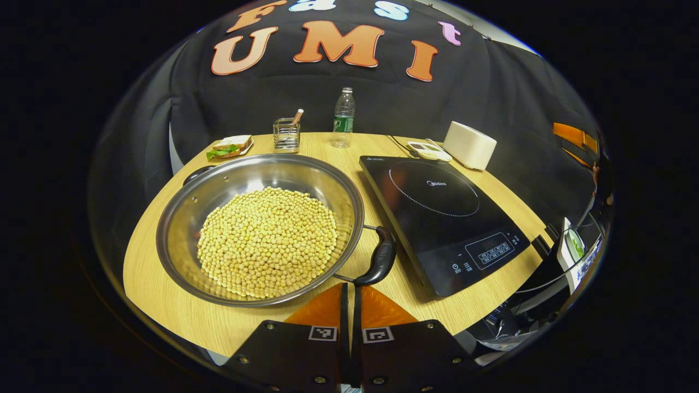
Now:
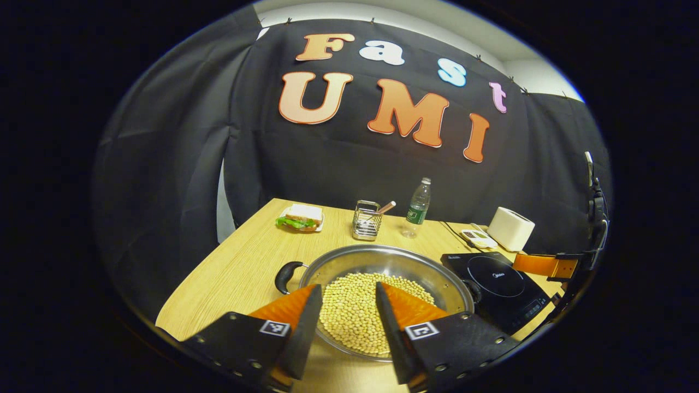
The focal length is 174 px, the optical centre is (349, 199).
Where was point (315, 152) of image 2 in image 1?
[249, 93]
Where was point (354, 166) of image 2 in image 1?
[287, 96]
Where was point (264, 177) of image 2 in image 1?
[209, 126]
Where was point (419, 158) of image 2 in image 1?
[354, 77]
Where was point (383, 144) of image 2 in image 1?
[313, 71]
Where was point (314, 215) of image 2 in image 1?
[240, 141]
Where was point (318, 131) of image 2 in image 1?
[247, 75]
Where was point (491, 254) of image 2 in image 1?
[432, 161]
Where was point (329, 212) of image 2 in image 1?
[260, 138]
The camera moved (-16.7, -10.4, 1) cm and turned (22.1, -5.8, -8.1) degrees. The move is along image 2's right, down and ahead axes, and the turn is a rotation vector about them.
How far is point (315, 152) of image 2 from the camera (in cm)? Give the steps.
In image 1: (249, 93)
Lens distortion: too large to triangulate
Depth by eye ≈ 75.0 cm
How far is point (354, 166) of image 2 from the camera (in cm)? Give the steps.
In image 1: (287, 96)
Lens distortion: too large to triangulate
Depth by eye ≈ 77.2 cm
